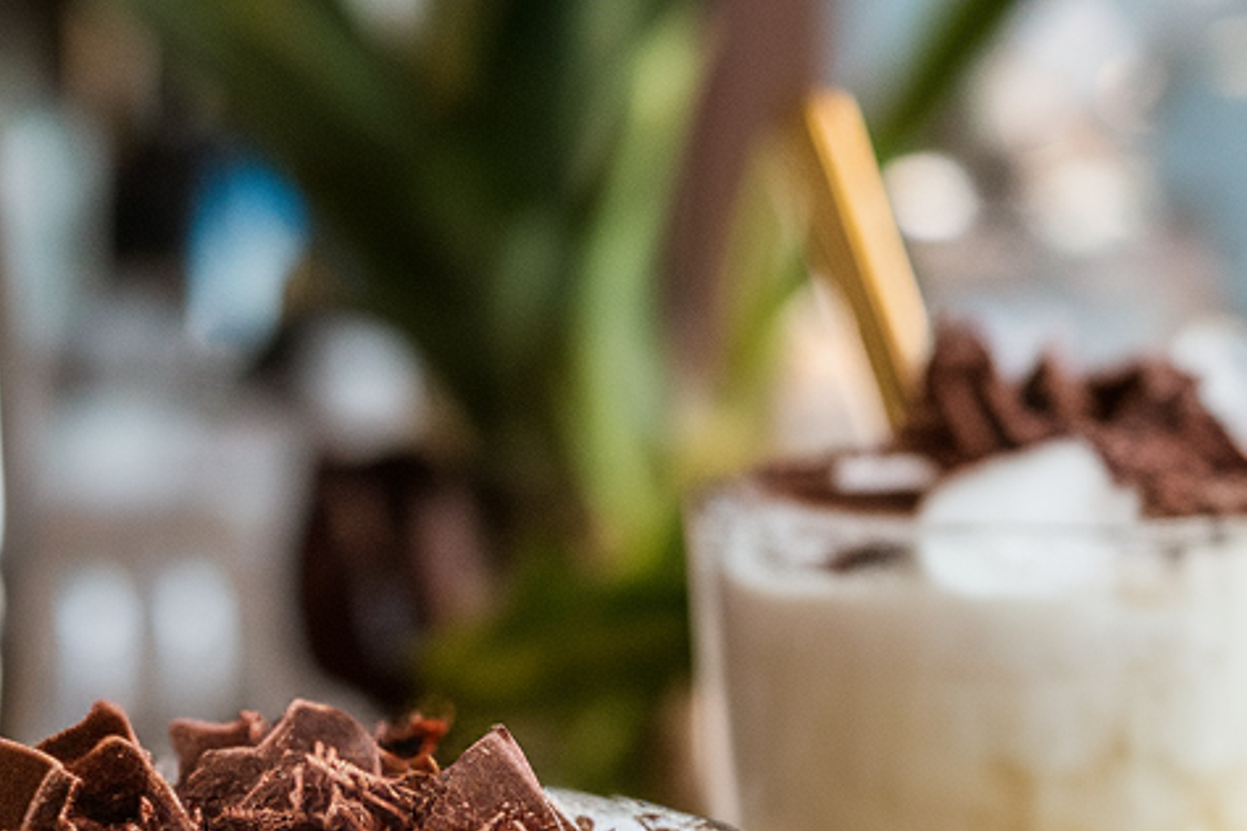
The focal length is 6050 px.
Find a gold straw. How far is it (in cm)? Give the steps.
Pixel: (858, 240)
Edges: (811, 93), (901, 419)
Apparent size = sqrt((901 - 811)^2 + (419 - 93)^2) = 338 px
Real size: about 3.4 cm
Distance from the camera = focal length * real size / apparent size = 6050 * 3.4 / 338 = 60.9 cm
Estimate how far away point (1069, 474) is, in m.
0.551
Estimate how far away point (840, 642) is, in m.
0.553
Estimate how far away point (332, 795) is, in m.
0.474
